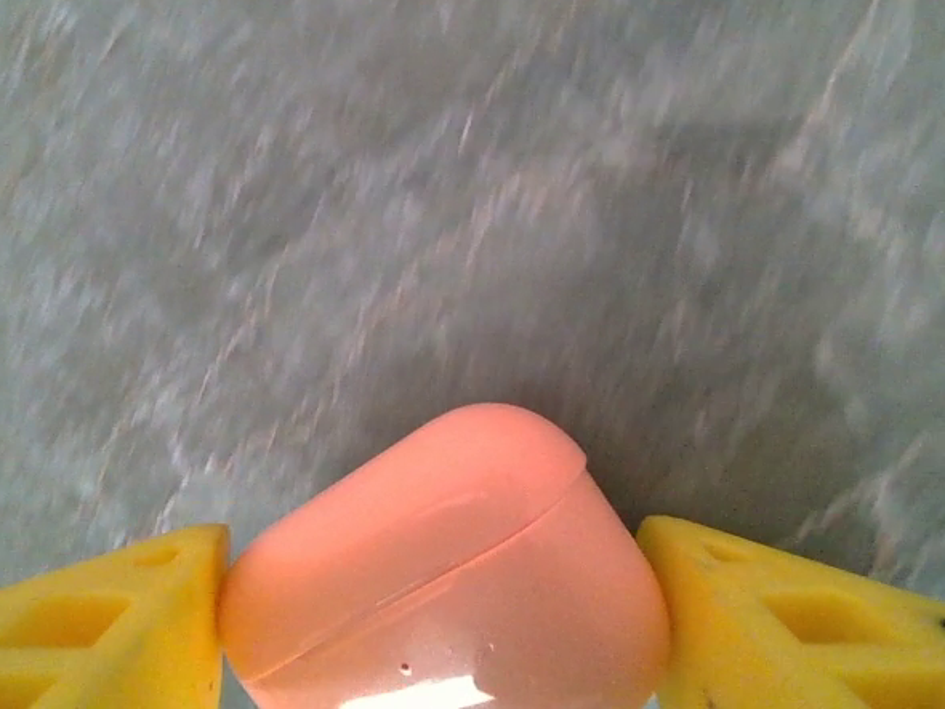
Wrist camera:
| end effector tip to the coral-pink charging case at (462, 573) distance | 18 mm |
